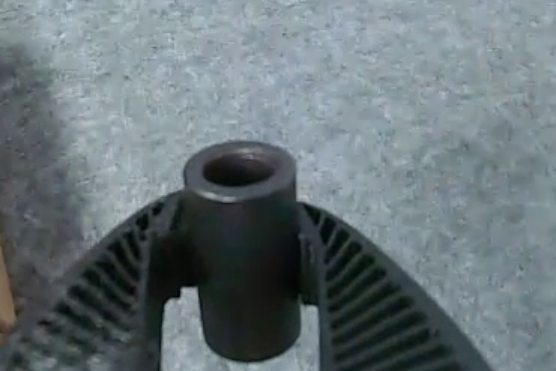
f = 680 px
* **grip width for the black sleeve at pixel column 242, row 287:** 0.020 m
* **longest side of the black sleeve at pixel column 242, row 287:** 0.043 m
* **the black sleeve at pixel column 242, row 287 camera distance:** 0.125 m
